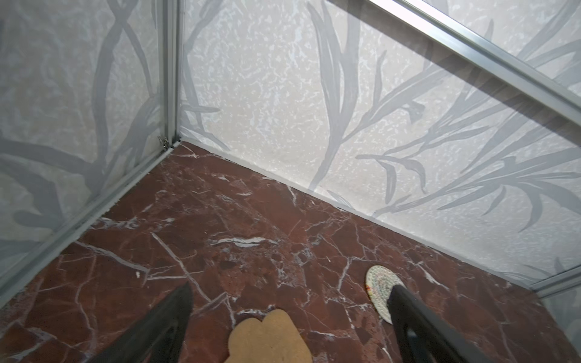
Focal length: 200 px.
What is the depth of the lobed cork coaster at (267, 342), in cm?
28.5
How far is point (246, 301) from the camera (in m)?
0.313
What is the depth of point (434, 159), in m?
0.484
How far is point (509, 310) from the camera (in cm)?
52.5
